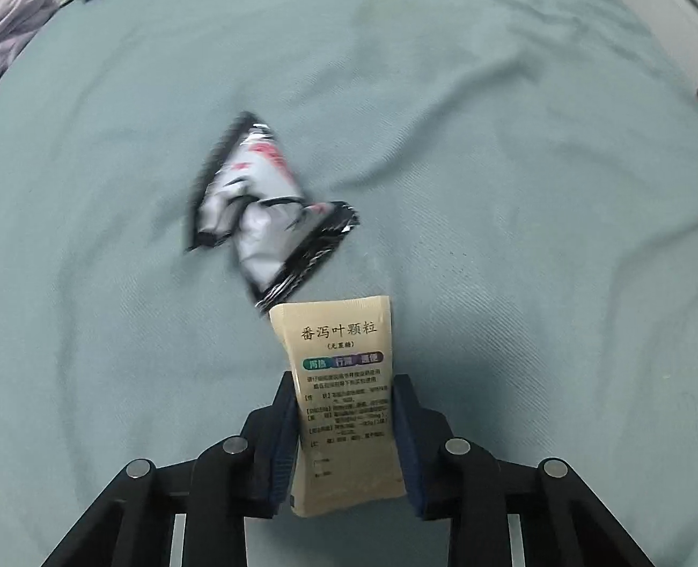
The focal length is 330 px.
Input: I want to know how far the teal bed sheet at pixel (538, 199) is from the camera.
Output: The teal bed sheet at pixel (538, 199) sits about 143mm away.
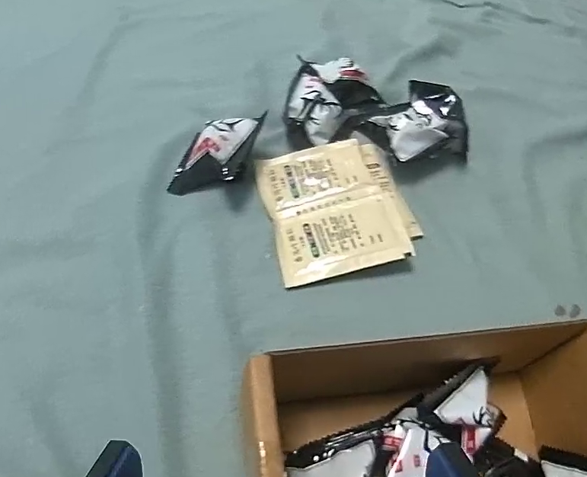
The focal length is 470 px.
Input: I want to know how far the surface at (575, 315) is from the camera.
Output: The surface at (575, 315) sits about 270mm away.
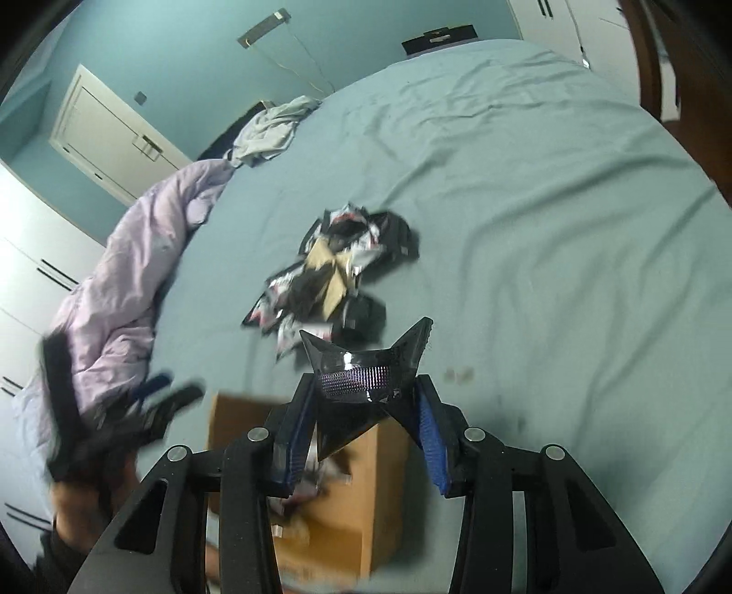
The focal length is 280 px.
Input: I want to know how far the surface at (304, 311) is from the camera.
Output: The surface at (304, 311) sits about 287mm away.
